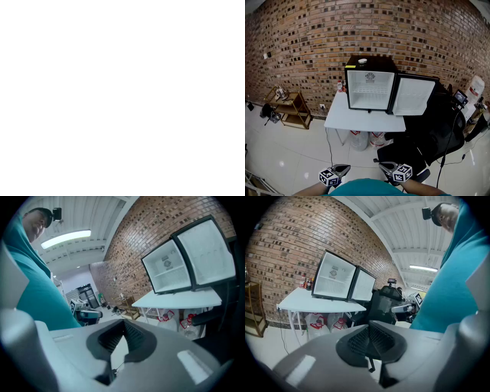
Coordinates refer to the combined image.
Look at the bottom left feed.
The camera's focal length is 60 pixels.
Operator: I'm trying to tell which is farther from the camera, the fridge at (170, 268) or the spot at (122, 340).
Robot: The spot at (122, 340)
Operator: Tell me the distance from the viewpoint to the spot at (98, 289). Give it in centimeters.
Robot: Around 535.3 centimeters
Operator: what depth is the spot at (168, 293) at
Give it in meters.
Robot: Around 0.533 meters
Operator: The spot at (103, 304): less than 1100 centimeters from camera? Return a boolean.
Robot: True
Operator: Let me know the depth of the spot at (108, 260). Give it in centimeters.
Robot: Around 197.5 centimeters
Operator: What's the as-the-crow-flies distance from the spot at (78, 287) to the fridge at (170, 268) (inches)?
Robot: Around 252.7 inches
